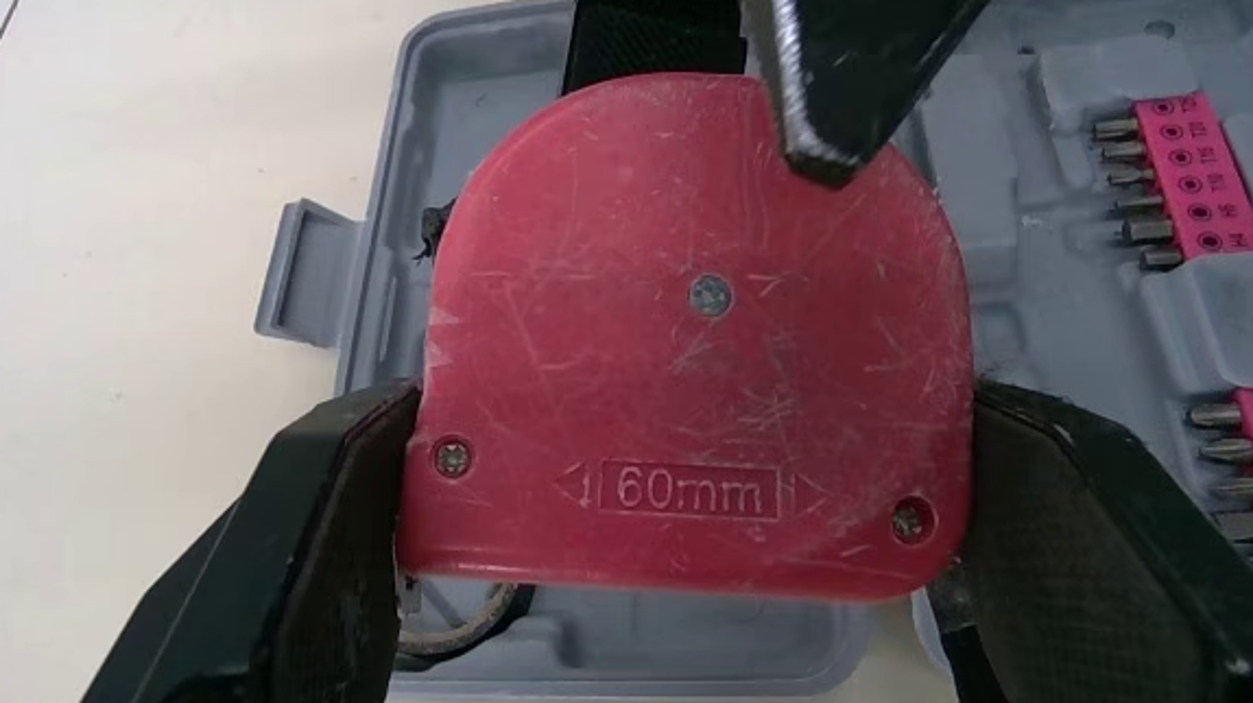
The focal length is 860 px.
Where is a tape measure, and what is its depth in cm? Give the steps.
Position in the image: (697, 374)
Opposite edges: (430, 318), (970, 348)
Span in the image = √((970 − 430)² + (348 − 318)²) = 541 px
True span ≈ 5.5 cm
Depth = focal length × true span / span in the image = 860 × 5.5 / 541 = 8.7 cm
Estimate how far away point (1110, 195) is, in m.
0.207
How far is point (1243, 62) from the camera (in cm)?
21.3
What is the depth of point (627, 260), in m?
0.090
